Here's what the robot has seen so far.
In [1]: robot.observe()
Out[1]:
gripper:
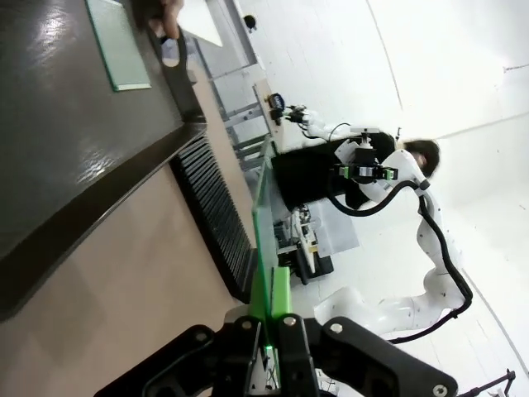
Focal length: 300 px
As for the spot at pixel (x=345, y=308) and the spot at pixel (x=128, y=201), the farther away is the spot at pixel (x=345, y=308).
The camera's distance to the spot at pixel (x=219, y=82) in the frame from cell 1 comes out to 3.78 metres.
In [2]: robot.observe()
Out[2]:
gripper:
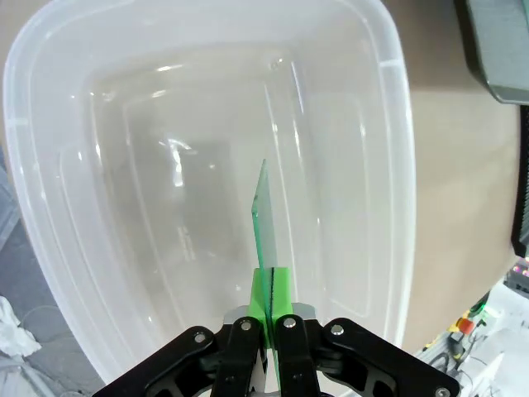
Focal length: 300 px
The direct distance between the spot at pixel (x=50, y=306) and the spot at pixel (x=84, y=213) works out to 1.26 metres.
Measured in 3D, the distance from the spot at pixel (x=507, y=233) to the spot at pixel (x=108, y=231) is 0.70 metres.
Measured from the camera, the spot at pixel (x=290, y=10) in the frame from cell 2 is 0.21 metres away.
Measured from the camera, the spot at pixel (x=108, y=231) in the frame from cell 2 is 0.21 metres away.
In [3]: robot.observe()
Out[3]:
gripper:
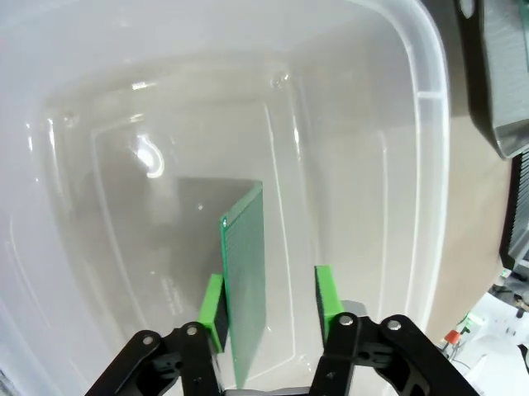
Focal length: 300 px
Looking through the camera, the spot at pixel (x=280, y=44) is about 0.18 metres away.
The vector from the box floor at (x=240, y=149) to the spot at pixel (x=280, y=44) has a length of 0.08 metres.
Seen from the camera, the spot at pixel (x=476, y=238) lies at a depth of 0.43 metres.
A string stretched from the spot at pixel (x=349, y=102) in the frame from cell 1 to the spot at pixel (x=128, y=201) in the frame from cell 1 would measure 4.14 metres.
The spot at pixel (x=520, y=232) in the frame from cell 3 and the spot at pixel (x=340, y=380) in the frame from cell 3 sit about 0.74 metres from each other.
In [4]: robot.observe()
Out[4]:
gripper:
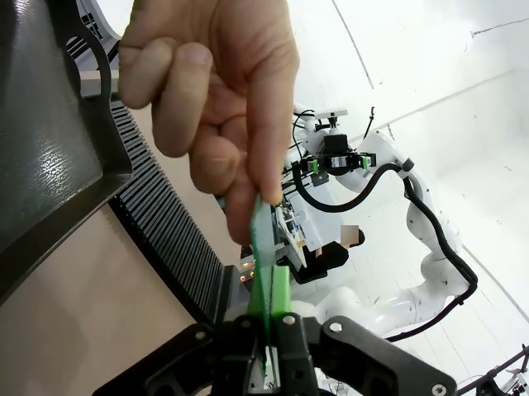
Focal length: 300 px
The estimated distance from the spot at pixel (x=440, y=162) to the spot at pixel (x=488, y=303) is 2.59 metres.
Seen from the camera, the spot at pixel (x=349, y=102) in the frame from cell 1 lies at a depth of 3.95 metres.
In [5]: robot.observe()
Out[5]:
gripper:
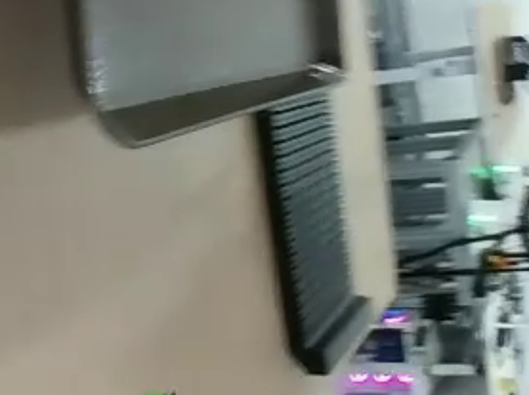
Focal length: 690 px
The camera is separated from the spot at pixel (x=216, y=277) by 0.65 metres.
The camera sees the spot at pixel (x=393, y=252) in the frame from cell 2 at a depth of 0.21 metres.
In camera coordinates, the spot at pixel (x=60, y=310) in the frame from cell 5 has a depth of 0.46 metres.
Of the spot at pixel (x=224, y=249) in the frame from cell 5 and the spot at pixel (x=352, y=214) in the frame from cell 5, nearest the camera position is the spot at pixel (x=224, y=249) in the frame from cell 5.
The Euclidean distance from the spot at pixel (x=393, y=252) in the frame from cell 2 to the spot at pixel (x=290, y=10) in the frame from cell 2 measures 0.22 metres.
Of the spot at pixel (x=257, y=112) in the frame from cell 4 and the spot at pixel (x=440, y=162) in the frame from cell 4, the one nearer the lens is the spot at pixel (x=257, y=112) in the frame from cell 4.
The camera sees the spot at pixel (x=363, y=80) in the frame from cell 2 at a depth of 0.18 metres.
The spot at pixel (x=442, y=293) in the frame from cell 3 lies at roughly 0.41 metres from the camera.
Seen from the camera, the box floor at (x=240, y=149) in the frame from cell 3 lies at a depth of 0.19 metres.
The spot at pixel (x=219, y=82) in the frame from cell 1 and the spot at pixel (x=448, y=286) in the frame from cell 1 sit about 3.83 metres from each other.
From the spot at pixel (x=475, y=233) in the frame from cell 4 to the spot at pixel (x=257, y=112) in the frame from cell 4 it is 4.21 metres.
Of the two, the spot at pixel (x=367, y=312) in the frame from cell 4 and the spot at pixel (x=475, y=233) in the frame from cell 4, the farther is the spot at pixel (x=475, y=233) in the frame from cell 4.
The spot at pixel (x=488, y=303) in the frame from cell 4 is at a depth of 2.55 metres.
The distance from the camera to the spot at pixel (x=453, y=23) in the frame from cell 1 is 3.12 metres.
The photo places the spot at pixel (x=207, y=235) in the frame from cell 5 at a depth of 0.64 metres.
